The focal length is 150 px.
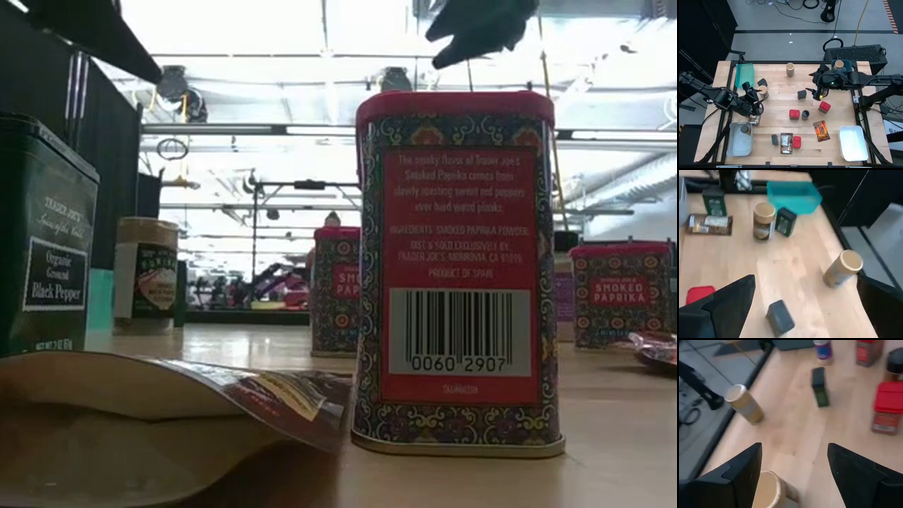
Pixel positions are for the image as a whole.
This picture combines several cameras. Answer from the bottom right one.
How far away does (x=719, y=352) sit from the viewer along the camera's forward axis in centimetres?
294.2

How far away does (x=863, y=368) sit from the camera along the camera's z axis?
422 millimetres

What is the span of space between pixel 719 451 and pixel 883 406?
0.416 metres

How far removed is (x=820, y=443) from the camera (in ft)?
1.135

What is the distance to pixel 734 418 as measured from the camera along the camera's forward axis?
48.5cm

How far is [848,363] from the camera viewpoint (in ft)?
1.476

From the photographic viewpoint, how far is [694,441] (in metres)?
1.779

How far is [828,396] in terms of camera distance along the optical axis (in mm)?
373

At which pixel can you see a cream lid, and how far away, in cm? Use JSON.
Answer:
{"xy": [770, 490], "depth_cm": 21.4}

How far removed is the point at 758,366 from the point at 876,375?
1.321 feet

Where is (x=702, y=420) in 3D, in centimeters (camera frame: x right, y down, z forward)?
(-119.4, -4.7, 195.4)

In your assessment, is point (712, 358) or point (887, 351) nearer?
point (887, 351)

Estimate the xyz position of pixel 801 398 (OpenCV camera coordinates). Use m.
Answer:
(0.030, -0.071, 0.436)

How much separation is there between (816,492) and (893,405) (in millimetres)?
202

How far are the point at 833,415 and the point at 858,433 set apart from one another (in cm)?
7.3

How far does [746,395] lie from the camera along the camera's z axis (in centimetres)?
37.4

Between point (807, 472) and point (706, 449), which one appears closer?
point (807, 472)

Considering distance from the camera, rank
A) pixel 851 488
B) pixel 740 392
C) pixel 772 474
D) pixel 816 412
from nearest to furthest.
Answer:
1. pixel 851 488
2. pixel 772 474
3. pixel 740 392
4. pixel 816 412
